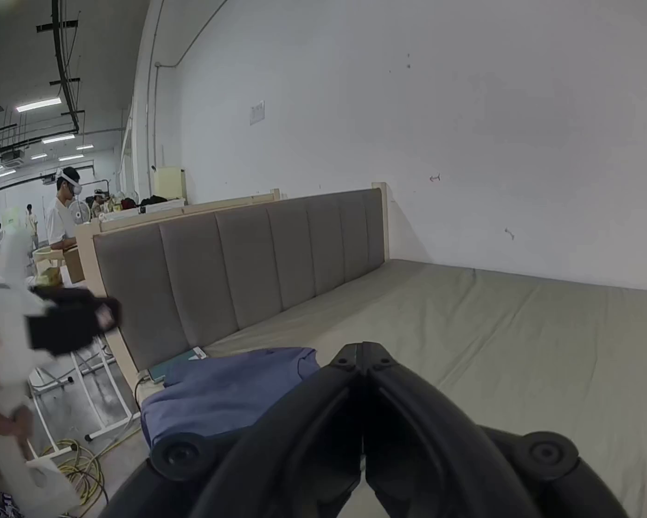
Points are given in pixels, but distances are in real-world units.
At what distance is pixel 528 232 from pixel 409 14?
116.1 cm

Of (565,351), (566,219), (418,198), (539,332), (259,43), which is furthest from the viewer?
(259,43)

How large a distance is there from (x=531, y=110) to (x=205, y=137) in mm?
3003

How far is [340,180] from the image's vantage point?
141.8 cm

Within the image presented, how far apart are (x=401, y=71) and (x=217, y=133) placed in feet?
6.785

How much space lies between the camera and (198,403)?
0.457 metres

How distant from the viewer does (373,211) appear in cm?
114.9

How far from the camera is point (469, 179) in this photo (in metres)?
0.932

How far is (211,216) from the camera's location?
66.2 cm

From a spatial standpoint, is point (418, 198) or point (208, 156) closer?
point (418, 198)

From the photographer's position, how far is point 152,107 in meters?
3.165

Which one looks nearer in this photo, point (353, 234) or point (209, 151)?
point (353, 234)

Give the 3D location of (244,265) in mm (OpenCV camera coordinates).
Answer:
(-230, 20, 745)

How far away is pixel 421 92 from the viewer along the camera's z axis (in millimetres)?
954

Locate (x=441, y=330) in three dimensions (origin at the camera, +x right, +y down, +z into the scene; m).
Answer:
(0.304, 0.193, 0.632)

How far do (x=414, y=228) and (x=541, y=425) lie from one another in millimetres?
1004

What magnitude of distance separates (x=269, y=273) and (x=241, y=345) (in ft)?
0.774

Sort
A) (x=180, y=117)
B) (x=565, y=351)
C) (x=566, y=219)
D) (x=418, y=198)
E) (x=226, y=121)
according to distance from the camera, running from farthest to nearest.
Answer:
(x=180, y=117)
(x=226, y=121)
(x=418, y=198)
(x=566, y=219)
(x=565, y=351)

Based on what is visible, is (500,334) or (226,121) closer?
(500,334)

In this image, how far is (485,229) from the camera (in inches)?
36.94

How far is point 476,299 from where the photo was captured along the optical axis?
745 mm

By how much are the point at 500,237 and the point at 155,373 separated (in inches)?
49.08

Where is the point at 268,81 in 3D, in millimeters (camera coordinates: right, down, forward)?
(-451, -1293, 1649)
